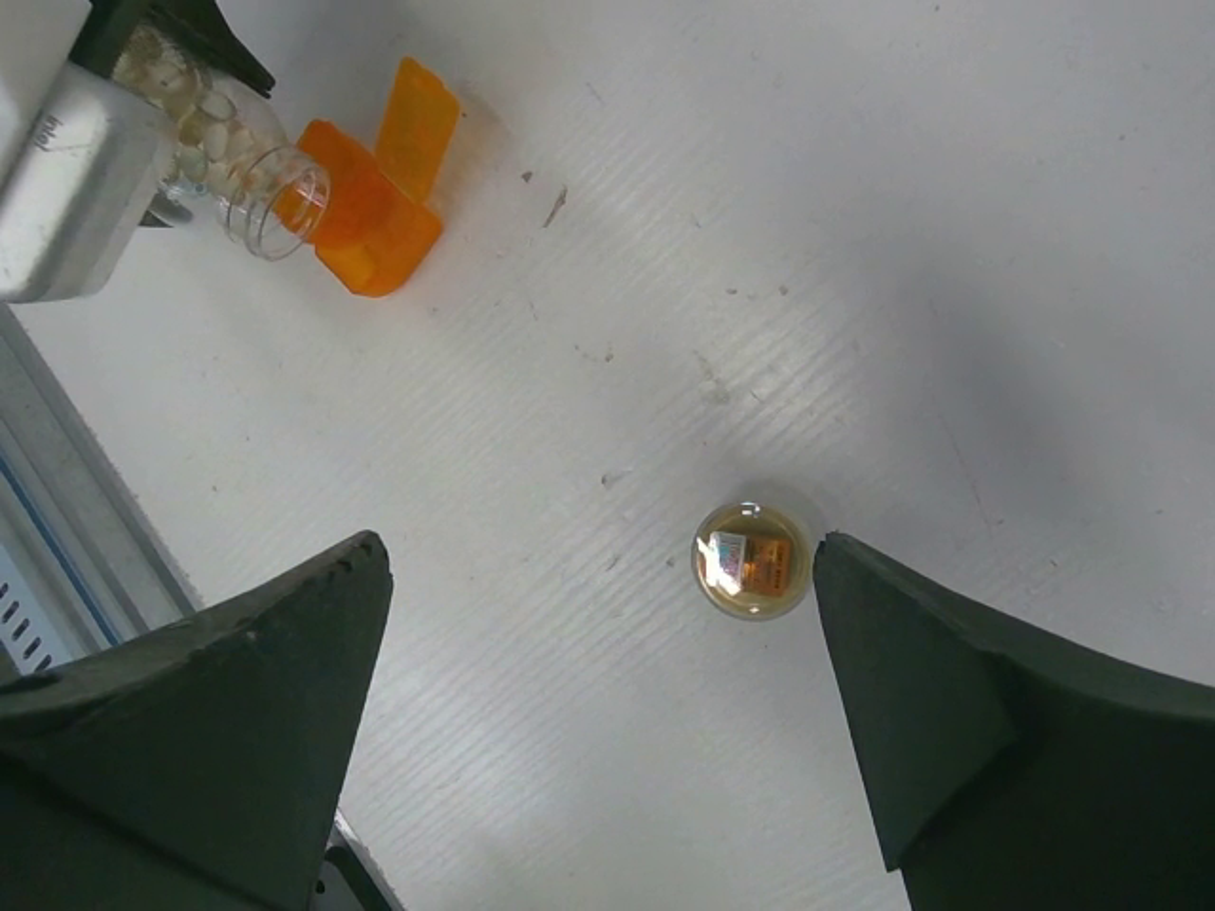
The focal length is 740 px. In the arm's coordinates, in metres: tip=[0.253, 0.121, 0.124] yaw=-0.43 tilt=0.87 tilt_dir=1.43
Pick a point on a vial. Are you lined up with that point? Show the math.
Vial: at (752, 558)
Going straight down, the gripper lands at: (707, 495)
Gap right in the picture ≈ 0.018 m
Gap up in the picture ≈ -0.018 m
Picture right, in the arm's axes = (cos(yaw), sin(yaw)) = (cos(-0.43), sin(-0.43)) = (0.909, -0.417)
Picture up, in the arm's axes = (-sin(yaw), cos(yaw)) = (0.417, 0.909)
Move = gap right × picture right + gap up × picture up = 0.018 × (0.909, -0.417) + (-0.018) × (0.417, 0.909) = (0.009, -0.024) m
New position = tip + move = (0.253, 0.121) + (0.009, -0.024) = (0.262, 0.097) m
Length of the move = √(0.009² + (-0.024)²) = 0.026 m
Lined up (within 0.02 m)? 0.026 ≥ 0.02, so no
